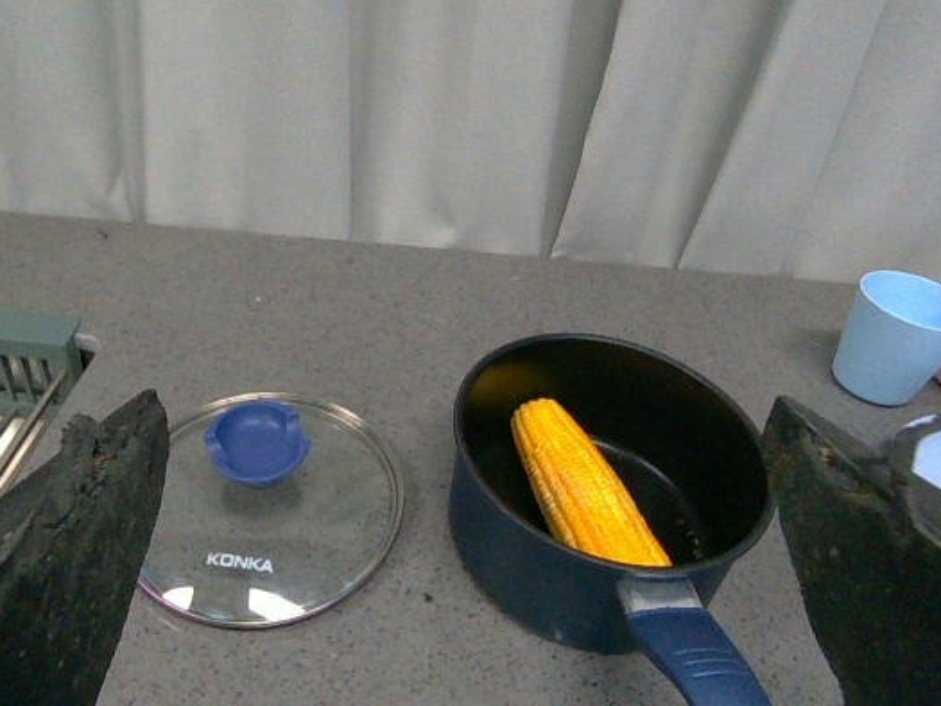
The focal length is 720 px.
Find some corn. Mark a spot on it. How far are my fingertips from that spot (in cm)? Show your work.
Where the fingertips would meet: pixel (466, 418), depth ≈ 10.2 cm
Corn: pixel (592, 513), depth ≈ 37.1 cm
Forward = object depth - fingertip depth = 37.1 - 10.2 = 26.9 cm
Right of the fingertips ≈ 9.3 cm
Down from the fingertips ≈ 9.9 cm
Total distance = sqrt(forward^2 + right^2 + down^2) = sqrt(26.9^2 + 9.3^2 + 9.9^2) = 30.1 cm
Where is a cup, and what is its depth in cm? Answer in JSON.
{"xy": [906, 325], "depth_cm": 51.0}
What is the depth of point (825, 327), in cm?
64.3
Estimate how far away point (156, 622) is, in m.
0.37
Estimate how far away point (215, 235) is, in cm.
70.3
